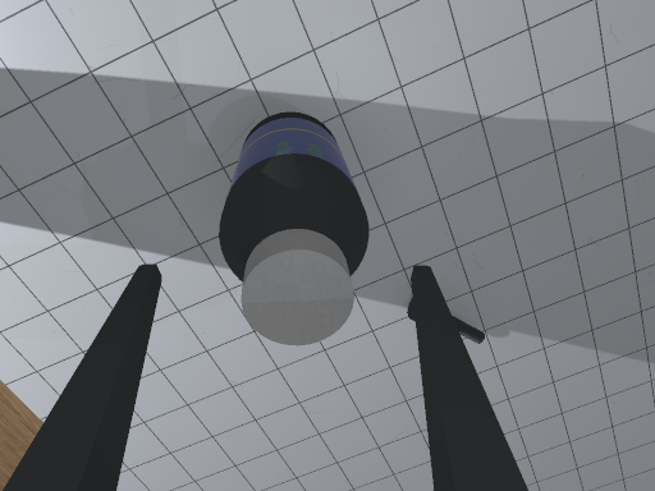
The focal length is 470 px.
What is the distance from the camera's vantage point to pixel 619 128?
25.0 cm

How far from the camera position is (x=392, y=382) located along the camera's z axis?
1.029ft

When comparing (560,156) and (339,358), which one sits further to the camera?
(339,358)

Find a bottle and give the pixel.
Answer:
[293, 230]

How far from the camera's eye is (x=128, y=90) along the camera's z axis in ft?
0.726

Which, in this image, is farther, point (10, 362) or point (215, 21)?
point (10, 362)

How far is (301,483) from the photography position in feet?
1.146

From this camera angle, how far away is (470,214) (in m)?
0.264

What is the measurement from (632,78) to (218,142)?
0.211 meters

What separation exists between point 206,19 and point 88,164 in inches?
3.59

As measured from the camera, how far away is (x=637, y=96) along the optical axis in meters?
0.243

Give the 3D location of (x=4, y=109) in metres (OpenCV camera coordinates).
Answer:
(-0.150, -0.063, 0.221)

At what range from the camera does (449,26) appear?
221mm

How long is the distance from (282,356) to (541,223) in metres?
0.173

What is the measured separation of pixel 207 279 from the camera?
0.881 ft

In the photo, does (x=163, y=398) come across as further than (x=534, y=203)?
Yes

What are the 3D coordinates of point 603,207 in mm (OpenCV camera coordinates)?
(157, -21, 269)

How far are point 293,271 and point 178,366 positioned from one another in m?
0.202
